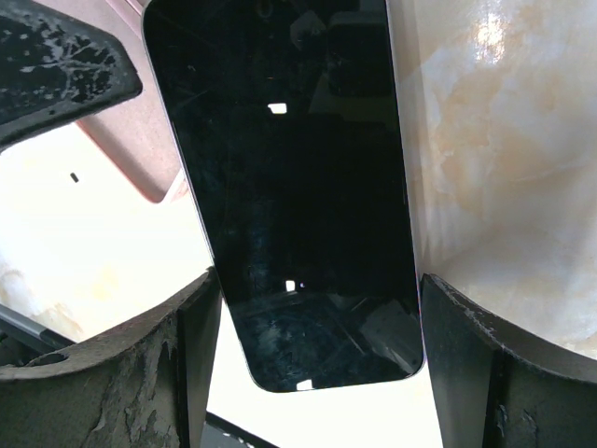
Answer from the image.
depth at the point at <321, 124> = 123 mm.
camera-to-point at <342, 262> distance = 139 mm.
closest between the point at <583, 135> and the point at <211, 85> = The point at <583, 135>.
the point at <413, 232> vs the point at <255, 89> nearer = The point at <255, 89>.
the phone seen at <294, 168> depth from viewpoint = 129 mm.
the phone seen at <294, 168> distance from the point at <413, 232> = 49 mm.
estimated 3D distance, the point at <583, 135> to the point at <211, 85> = 105 mm.
